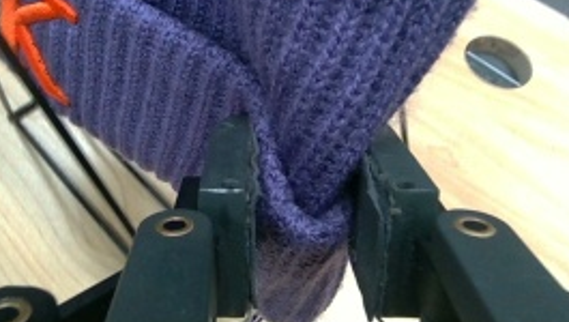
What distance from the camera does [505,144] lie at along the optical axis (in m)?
0.311

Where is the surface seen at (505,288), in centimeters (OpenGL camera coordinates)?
(2.6, -1.5, -5.9)

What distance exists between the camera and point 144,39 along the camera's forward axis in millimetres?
124

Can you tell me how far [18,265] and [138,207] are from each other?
2.64 inches

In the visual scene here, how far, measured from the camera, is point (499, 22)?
366 mm

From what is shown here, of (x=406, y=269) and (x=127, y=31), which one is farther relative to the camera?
(x=127, y=31)

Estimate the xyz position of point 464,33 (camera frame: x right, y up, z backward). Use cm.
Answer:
(13.8, 9.8, -35.7)

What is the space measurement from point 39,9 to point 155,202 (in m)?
0.147

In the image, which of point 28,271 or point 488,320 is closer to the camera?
point 488,320

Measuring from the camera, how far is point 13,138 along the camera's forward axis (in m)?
0.273

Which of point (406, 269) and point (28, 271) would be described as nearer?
point (406, 269)

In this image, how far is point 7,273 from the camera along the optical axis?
0.239 metres

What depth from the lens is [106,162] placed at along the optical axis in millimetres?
273

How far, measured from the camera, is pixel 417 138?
0.305 meters

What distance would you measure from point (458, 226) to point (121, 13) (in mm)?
104

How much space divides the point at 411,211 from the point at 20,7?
132mm

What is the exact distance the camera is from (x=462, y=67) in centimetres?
33.8
